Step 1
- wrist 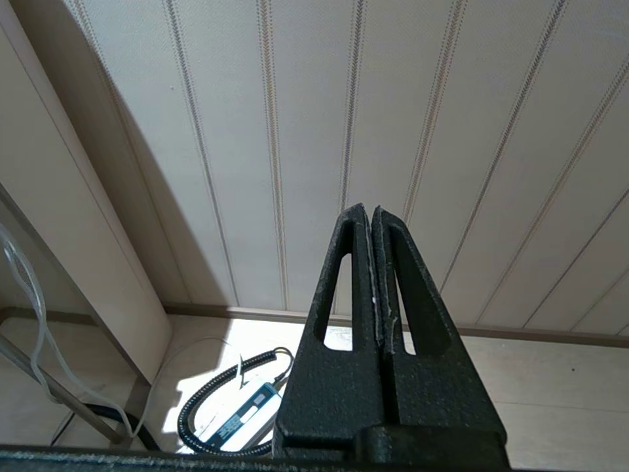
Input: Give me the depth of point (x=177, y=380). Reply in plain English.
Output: The camera depth at point (x=177, y=380) is 1.053 m.
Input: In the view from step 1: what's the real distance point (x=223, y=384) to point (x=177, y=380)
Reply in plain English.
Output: The distance from point (x=223, y=384) to point (x=177, y=380) is 0.116 m.
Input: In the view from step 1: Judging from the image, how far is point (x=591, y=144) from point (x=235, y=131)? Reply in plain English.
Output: The direct distance between point (x=591, y=144) and point (x=235, y=131) works out to 0.564 m.
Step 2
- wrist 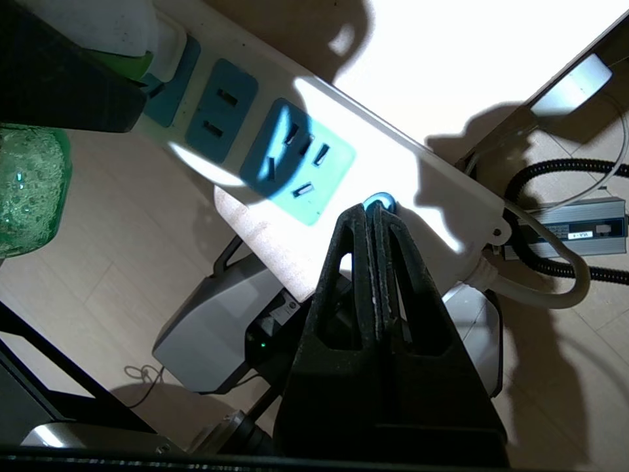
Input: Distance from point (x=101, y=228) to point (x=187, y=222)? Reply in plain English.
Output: The actual distance between point (x=187, y=222) and point (x=101, y=228) is close to 0.273 m.
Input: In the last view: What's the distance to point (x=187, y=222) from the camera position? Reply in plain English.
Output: Point (x=187, y=222) appears at a camera distance of 1.021 m.
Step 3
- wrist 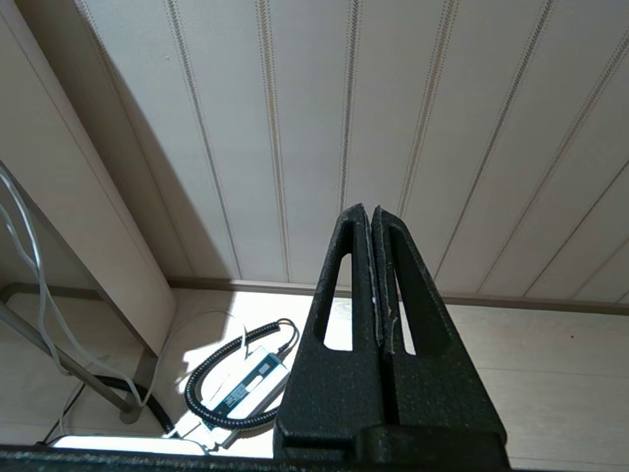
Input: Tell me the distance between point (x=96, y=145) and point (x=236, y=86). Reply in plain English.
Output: Measured point to point, point (x=96, y=145) and point (x=236, y=86) are 0.319 m apart.
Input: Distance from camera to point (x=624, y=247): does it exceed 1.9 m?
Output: no
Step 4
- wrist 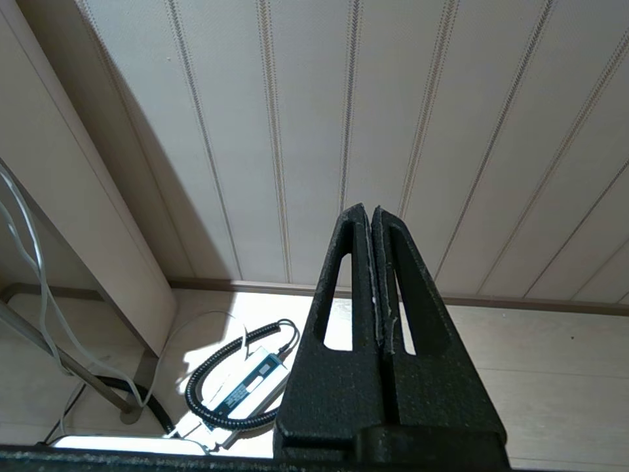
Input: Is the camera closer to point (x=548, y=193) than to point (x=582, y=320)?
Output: yes
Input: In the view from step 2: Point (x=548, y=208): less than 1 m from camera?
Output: yes
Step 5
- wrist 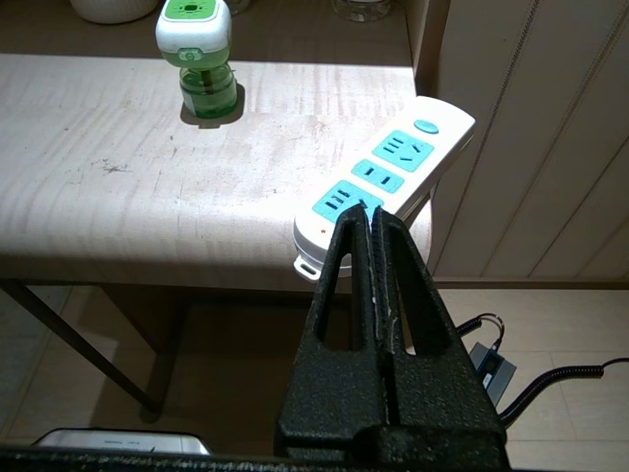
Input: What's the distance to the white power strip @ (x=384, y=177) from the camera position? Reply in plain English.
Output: The range from the camera to the white power strip @ (x=384, y=177) is 0.269 m.
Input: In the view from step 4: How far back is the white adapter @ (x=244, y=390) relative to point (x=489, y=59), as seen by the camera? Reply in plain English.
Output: The difference in camera distance, the white adapter @ (x=244, y=390) minus point (x=489, y=59), is 0.370 m.
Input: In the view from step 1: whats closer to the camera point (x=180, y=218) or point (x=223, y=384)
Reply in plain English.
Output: Of point (x=180, y=218) and point (x=223, y=384), the shallower in depth is point (x=180, y=218).
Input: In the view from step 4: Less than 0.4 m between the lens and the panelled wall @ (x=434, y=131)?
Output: no
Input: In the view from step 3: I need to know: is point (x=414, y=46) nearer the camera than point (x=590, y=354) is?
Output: yes
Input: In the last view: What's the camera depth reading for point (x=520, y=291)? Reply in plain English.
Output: Relative to the camera, point (x=520, y=291) sits at a depth of 1.082 m.
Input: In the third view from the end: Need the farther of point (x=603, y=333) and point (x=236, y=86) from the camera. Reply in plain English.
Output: Comparing how far point (x=603, y=333) and point (x=236, y=86) are from the camera, the farther is point (x=603, y=333).
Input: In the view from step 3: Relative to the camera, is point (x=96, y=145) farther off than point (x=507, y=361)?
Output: no
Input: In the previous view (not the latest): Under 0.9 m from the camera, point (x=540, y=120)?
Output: yes
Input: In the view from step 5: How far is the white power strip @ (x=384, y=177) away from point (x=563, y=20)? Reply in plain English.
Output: The real-world distance between the white power strip @ (x=384, y=177) and point (x=563, y=20) is approximately 0.481 m.
